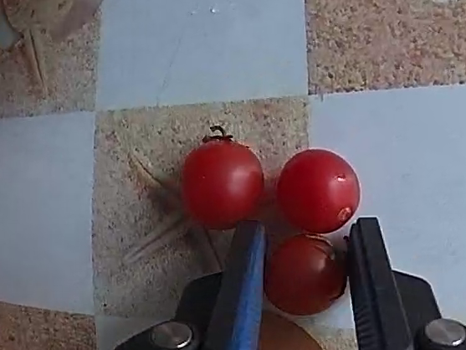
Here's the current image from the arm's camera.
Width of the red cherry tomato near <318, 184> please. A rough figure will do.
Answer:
19 mm
